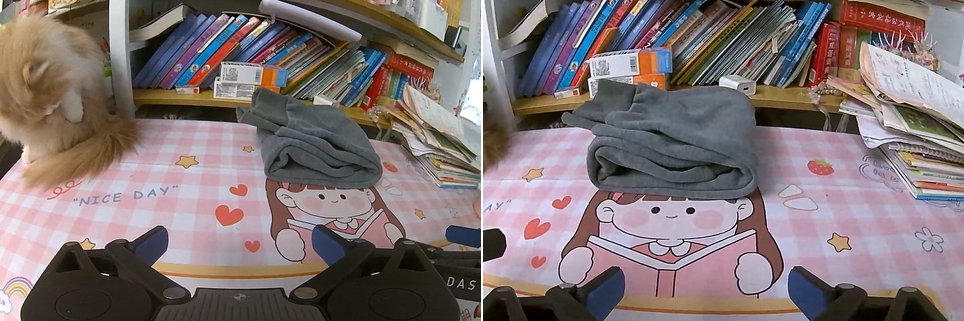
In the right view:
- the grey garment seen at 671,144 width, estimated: 17 centimetres
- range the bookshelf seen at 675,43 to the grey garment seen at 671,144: 30 centimetres
